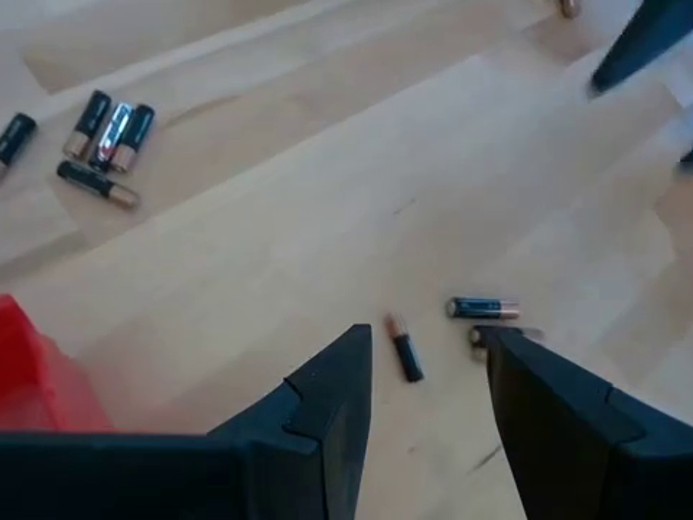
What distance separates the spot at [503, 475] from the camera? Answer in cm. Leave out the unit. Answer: 29
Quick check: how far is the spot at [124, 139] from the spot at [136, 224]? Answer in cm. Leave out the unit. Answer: 5
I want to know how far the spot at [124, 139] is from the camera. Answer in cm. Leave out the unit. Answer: 28
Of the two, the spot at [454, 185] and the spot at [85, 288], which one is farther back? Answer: spot at [454, 185]
